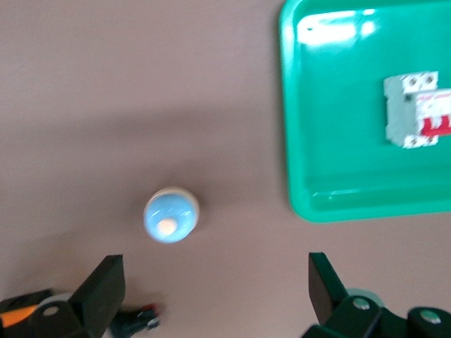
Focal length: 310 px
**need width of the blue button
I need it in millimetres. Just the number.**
64

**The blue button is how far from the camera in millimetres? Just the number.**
358

